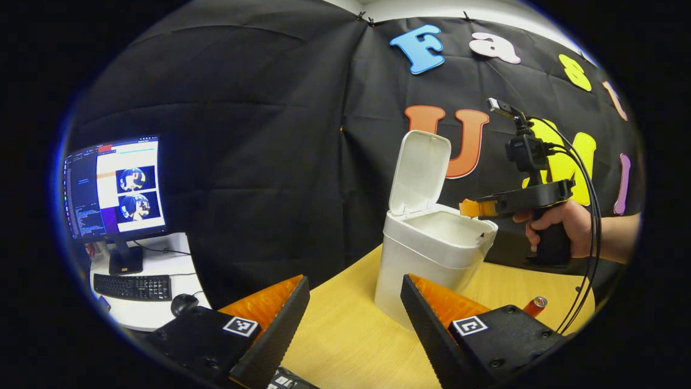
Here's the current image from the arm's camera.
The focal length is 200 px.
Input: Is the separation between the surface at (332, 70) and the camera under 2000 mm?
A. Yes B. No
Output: A. Yes
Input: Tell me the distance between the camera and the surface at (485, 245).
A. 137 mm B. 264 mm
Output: B. 264 mm
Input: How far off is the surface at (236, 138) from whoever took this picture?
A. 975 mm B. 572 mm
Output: B. 572 mm
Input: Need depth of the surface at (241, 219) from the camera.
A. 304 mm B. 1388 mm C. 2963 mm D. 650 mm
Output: D. 650 mm
